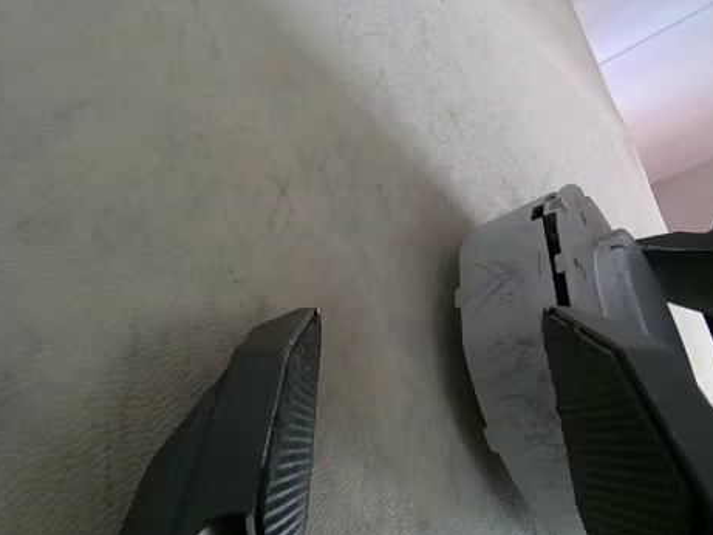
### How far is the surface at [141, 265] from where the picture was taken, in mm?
92 millimetres

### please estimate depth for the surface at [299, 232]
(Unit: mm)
124 millimetres

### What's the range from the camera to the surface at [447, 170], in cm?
19.7 centimetres

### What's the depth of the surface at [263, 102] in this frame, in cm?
13.1 centimetres

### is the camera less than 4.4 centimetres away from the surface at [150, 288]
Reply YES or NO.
NO

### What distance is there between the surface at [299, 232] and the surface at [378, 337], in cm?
2.8 centimetres

